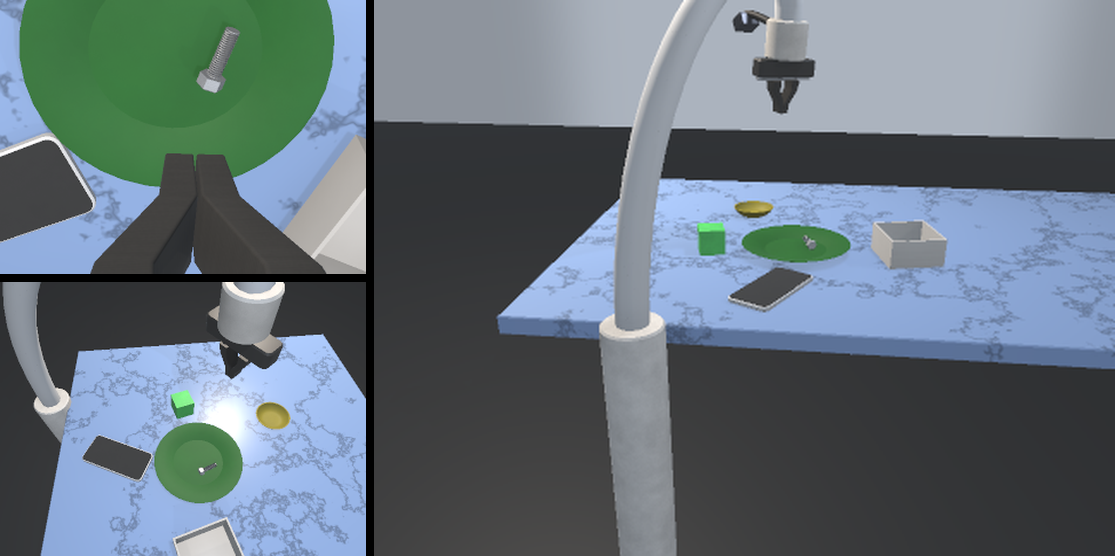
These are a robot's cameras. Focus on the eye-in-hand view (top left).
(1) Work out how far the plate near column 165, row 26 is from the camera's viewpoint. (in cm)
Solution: Somewhere near 39.3 cm.
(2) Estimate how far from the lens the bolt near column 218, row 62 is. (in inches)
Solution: 15.5 in, roughly.
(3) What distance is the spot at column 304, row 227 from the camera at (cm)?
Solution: Depth: 45.9 cm.
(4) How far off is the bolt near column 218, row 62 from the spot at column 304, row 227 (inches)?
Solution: Roughly 5.8 in.
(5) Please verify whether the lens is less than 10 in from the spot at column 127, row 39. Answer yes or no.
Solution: No
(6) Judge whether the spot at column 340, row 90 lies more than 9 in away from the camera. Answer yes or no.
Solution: Yes
